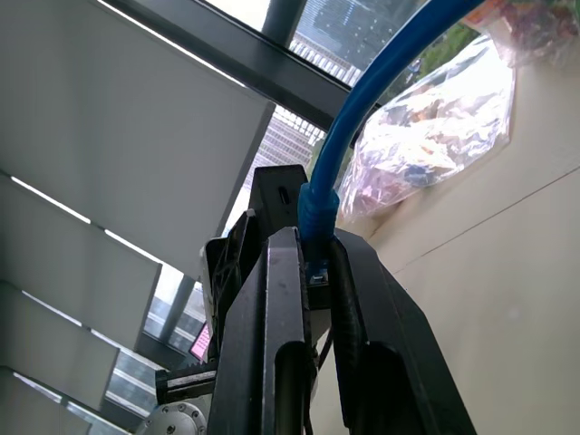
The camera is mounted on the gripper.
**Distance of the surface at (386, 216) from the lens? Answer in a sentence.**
The image puts the surface at (386, 216) at a depth of 603 millimetres.

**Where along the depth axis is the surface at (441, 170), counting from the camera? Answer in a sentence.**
The distance from the camera to the surface at (441, 170) is 476 millimetres.

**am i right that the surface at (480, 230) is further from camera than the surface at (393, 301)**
Yes

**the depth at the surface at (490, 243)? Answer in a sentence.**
Along the camera's viewing axis, the surface at (490, 243) is 328 millimetres out.

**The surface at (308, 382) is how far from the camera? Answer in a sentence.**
The image puts the surface at (308, 382) at a depth of 62 millimetres.

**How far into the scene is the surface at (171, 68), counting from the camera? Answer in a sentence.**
The distance between the lens and the surface at (171, 68) is 959 millimetres.

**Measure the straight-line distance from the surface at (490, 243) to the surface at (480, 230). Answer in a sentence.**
The surface at (490, 243) and the surface at (480, 230) sit about 26 millimetres from each other.

